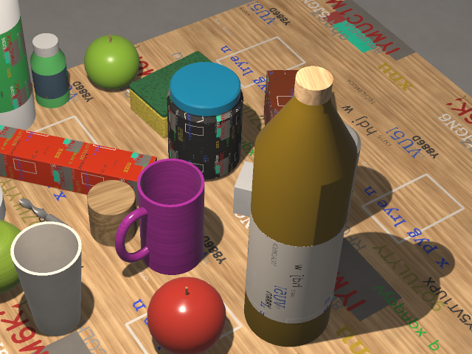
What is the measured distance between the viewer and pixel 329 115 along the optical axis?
783mm

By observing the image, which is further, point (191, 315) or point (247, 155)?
point (247, 155)

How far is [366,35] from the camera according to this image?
1318 mm

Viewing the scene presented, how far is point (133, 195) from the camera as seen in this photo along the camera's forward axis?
1.027m

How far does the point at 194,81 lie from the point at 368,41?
34.2 centimetres

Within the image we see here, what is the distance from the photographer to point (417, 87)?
1.246 meters

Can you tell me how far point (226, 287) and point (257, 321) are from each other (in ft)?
0.235

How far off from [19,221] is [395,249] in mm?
414

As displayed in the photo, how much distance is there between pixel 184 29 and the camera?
1315 mm

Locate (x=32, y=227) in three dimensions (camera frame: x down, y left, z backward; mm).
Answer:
(48, 193, -916)

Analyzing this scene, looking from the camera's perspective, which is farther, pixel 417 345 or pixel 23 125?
pixel 23 125

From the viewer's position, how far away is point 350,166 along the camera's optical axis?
80.9 centimetres

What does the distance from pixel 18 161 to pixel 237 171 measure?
0.249m

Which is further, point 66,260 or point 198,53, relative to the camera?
point 198,53

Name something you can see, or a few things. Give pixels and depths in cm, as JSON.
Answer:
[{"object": "cylinder", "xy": [110, 210], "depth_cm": 101.1}, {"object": "cup", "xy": [54, 287], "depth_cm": 89.5}]

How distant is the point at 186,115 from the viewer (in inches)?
41.35

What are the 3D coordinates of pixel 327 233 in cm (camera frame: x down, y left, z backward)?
(4.9, -8.0, -84.7)

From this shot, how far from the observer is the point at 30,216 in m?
1.071
